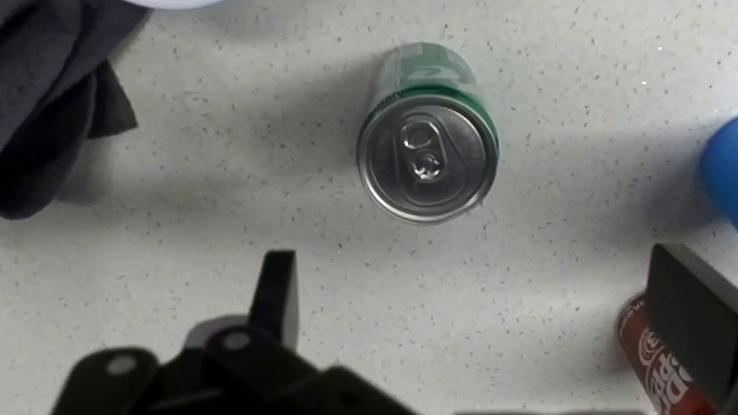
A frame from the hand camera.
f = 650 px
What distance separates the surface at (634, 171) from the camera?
36.7 cm

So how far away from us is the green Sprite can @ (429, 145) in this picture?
25.3 cm

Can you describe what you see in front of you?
I see a green and silver can standing on a pale speckled surface, with dark cloth at the left, a dark red Dr Pepper can at the lower right, a rounded blue object at the right edge, and black gripper fingers in the foreground.

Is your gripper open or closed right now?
It's open.

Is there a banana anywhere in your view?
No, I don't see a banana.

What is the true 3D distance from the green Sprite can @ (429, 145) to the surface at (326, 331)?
20.3 cm

